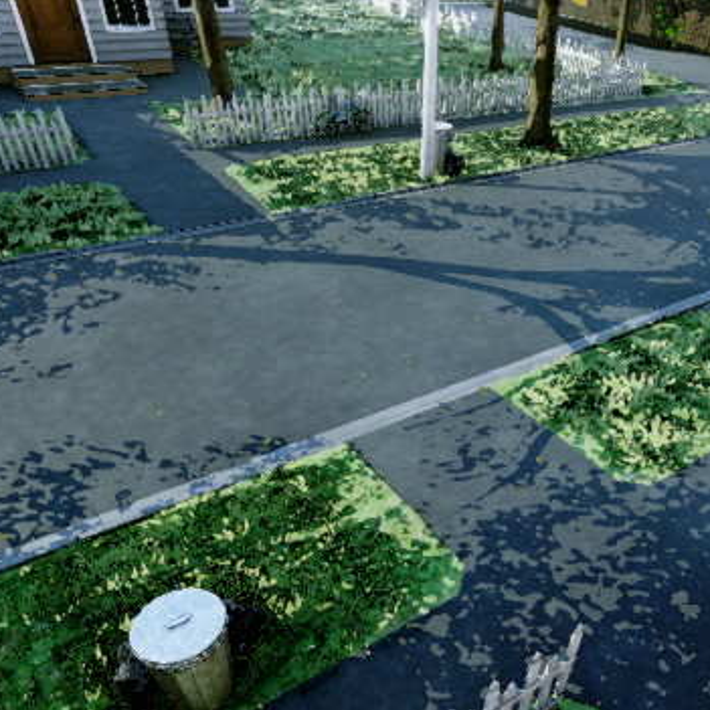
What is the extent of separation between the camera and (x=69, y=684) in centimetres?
549

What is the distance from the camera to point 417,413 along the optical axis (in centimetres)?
862

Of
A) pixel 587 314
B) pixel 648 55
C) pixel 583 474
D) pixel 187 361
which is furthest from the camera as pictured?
pixel 648 55

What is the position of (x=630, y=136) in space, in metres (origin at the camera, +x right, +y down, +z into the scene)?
(8.37, -6.49, 19.71)

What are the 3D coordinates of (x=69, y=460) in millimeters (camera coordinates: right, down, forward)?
(-3215, 1295, 8102)

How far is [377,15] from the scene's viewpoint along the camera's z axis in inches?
1429

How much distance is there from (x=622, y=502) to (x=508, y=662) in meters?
2.55

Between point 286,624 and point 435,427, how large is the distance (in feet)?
11.1

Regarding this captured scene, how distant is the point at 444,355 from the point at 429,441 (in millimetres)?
2107

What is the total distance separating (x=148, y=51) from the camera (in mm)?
22736

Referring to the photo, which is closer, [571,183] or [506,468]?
[506,468]

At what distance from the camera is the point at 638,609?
5.60m

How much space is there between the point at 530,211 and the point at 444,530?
996 cm

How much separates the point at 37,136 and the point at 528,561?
46.7 feet

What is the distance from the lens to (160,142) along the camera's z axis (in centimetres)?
1777

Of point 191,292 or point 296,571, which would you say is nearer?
point 296,571

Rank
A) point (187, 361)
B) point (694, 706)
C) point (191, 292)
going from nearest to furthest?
1. point (694, 706)
2. point (187, 361)
3. point (191, 292)

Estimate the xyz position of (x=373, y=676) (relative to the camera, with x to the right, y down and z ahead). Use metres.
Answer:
(0.15, 2.77, 5.26)

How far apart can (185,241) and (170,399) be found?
5062 millimetres

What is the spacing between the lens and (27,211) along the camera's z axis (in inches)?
542

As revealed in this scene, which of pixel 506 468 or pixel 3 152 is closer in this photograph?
pixel 506 468

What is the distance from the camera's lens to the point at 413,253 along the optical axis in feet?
42.1

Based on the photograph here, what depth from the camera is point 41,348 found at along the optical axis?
1017 cm
